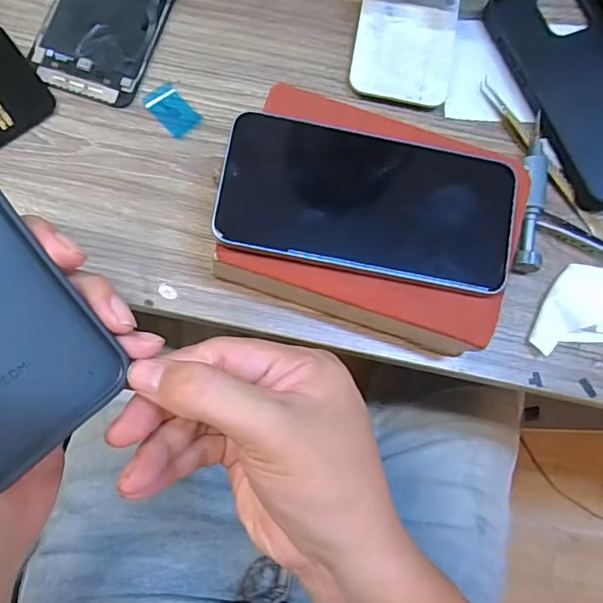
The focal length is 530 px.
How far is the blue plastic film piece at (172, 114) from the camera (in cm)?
34.5
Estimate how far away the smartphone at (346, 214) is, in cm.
28.9
